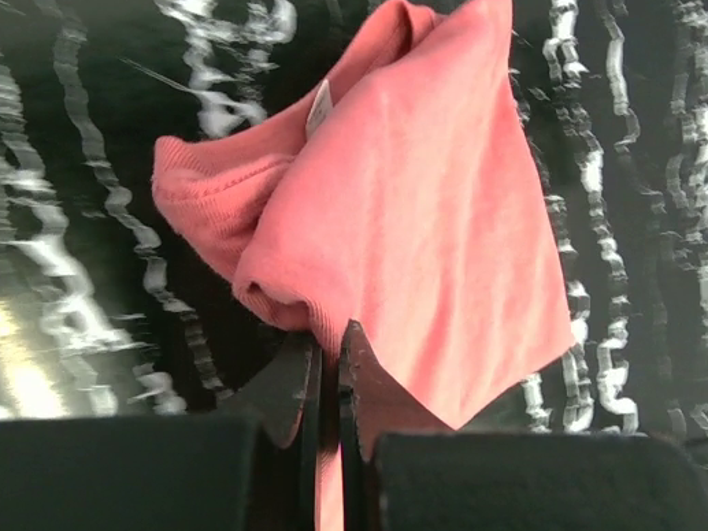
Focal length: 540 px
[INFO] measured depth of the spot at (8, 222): 22 centimeters.
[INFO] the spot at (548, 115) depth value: 34 centimeters.
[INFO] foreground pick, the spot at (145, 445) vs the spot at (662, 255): The spot at (145, 445).
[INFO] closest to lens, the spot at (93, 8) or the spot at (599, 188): The spot at (93, 8).
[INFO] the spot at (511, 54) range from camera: 32 centimeters.
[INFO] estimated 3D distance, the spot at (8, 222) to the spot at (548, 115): 30 centimeters.
